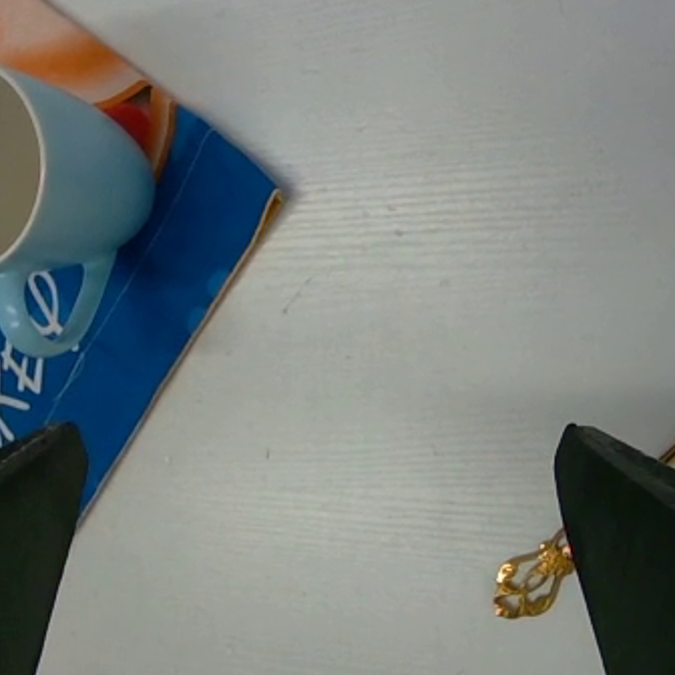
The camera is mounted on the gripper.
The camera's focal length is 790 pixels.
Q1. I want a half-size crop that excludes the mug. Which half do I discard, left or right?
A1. left

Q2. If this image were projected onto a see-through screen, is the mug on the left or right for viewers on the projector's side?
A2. left

